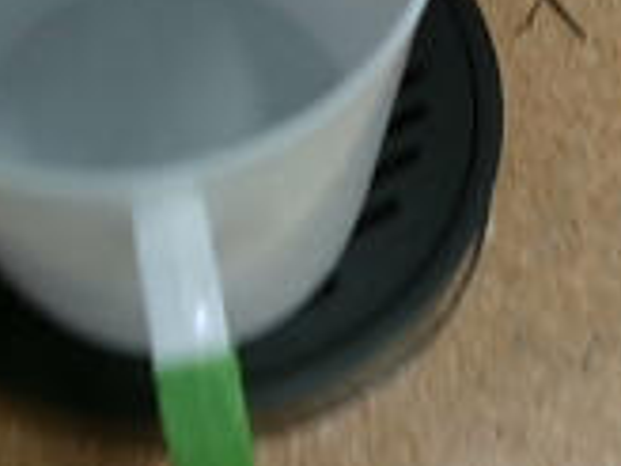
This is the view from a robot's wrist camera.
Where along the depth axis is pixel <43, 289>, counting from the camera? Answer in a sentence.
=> Pixel <43, 289> lies at roughly 0.164 m from the camera.
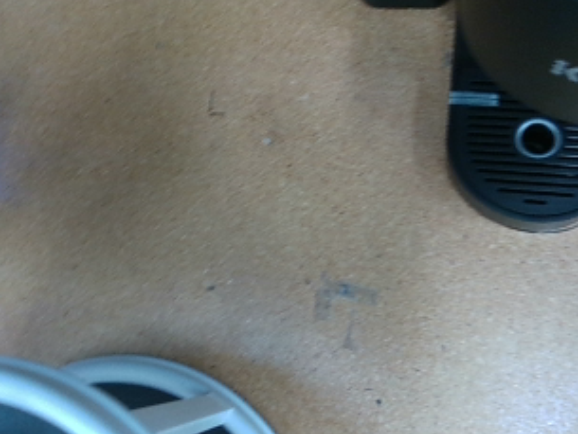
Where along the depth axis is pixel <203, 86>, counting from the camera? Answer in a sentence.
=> Pixel <203, 86> lies at roughly 0.492 m from the camera.
